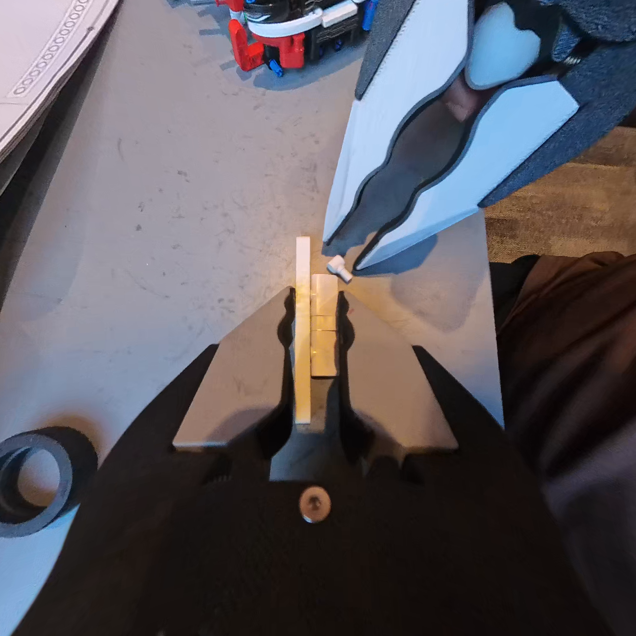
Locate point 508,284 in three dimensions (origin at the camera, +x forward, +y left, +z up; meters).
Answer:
(0.279, -0.200, 0.036)

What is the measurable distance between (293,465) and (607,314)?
249 millimetres

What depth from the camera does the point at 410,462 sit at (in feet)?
0.203

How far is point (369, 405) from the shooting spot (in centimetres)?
7.3

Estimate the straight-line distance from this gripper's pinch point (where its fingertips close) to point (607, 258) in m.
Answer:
0.338

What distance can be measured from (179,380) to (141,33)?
0.246 metres

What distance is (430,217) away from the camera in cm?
12.3

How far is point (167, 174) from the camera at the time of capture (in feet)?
0.536

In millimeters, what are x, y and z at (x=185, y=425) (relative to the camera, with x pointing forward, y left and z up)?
(68, 34, -27)

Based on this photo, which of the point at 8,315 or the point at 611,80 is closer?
the point at 611,80

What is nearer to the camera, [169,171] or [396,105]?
[396,105]

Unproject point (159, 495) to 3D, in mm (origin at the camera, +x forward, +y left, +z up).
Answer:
(54, 32, -36)

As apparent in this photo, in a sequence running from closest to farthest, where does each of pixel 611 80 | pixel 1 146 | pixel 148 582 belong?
1. pixel 148 582
2. pixel 611 80
3. pixel 1 146

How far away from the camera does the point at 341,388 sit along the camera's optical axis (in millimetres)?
80

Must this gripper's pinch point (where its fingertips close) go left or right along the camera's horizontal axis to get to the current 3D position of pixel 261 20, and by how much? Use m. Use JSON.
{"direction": "left", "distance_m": 0.031}

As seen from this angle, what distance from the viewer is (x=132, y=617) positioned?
0.038 m

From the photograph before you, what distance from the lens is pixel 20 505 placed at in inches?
4.85

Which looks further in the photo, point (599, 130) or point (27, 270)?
point (27, 270)

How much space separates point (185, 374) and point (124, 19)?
259 millimetres

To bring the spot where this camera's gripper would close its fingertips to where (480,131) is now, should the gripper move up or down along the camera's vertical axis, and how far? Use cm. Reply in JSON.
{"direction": "up", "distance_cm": 5.7}

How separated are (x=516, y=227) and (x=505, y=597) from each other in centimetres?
119.7

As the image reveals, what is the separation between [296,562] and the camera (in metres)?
0.043

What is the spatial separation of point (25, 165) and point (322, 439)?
235 millimetres

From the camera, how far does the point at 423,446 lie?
0.063 meters

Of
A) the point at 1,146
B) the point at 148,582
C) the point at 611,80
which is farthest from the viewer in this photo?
the point at 1,146

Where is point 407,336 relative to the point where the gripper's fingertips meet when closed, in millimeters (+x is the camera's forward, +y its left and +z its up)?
(2, -52, -26)

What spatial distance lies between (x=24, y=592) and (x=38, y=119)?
23.9 centimetres
